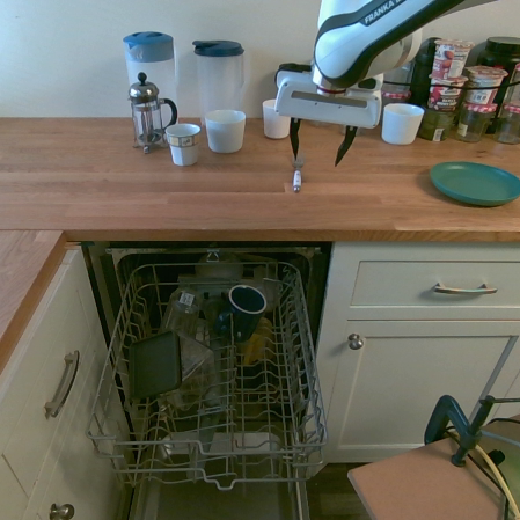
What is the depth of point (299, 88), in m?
0.853
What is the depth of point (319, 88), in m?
0.840
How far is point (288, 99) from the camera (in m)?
0.872
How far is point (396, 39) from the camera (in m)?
0.607
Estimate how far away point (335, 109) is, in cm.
86.6
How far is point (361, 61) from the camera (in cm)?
64.8
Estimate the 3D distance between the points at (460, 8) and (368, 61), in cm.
12.7
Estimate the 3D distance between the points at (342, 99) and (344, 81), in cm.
17.8
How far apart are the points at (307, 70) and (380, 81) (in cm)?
13.2
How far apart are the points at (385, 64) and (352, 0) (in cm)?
11.8
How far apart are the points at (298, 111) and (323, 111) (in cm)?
4.8
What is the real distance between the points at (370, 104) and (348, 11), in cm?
17.5
